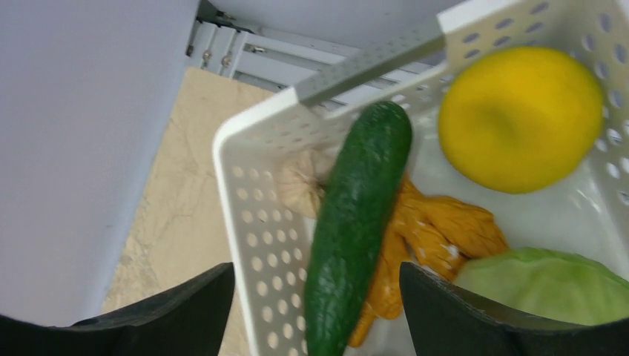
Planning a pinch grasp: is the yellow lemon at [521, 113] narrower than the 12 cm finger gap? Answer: yes
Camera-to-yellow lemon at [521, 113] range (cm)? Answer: 14.5
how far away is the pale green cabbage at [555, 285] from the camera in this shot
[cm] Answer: 13.0
